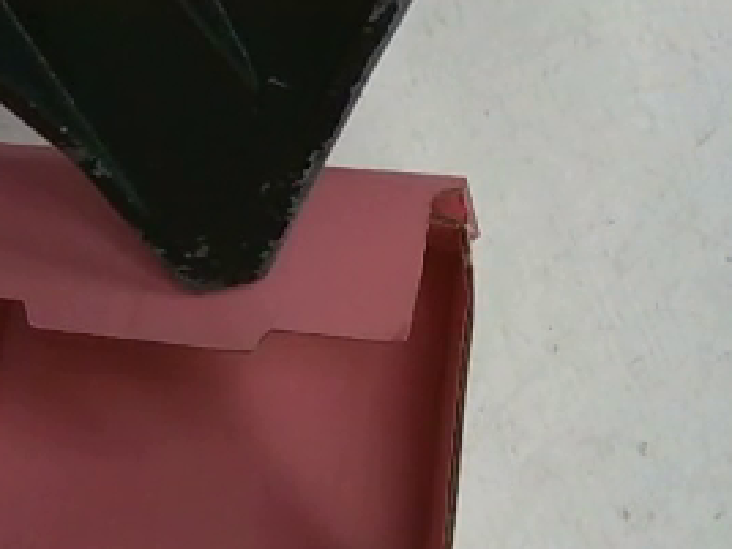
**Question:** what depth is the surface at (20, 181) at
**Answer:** I'd say 0.146m.

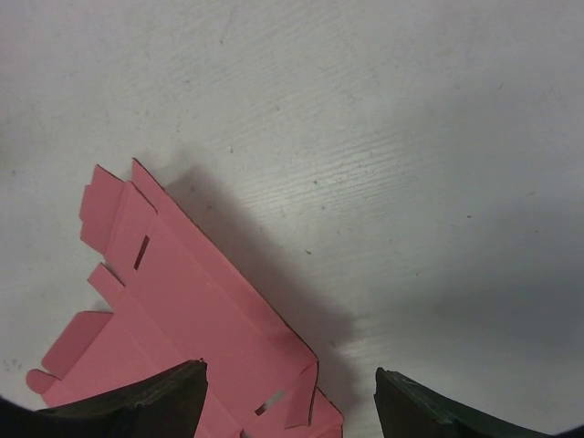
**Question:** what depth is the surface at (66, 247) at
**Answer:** I'd say 0.271m.

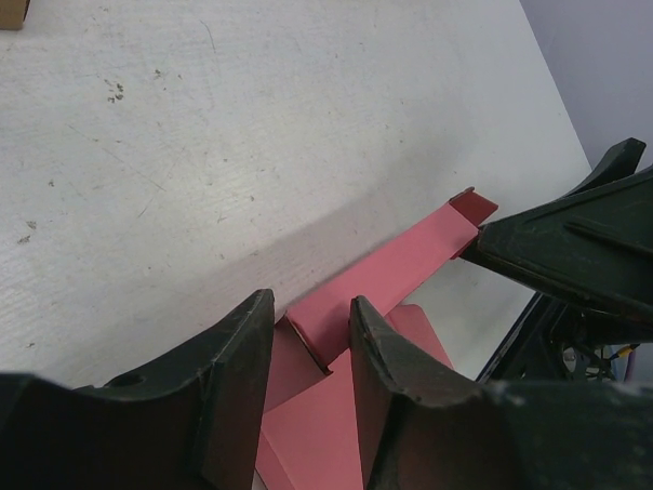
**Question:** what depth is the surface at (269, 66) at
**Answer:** I'd say 0.270m.

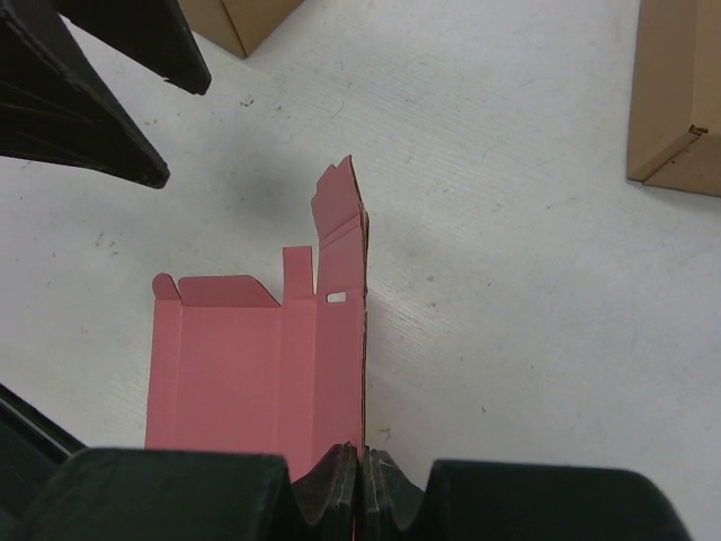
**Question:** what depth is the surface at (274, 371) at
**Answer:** I'd say 0.256m.

